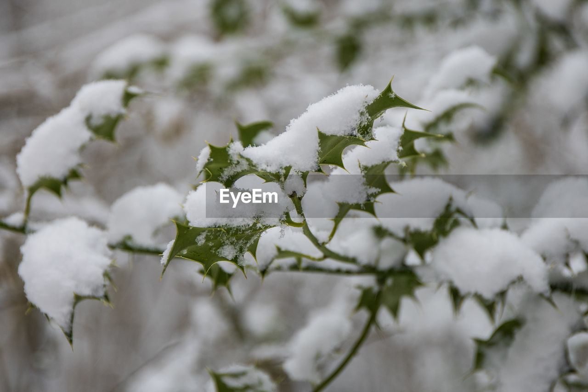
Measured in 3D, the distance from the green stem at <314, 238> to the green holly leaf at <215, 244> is 3.4 centimeters.
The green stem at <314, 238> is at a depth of 15.4 centimeters.
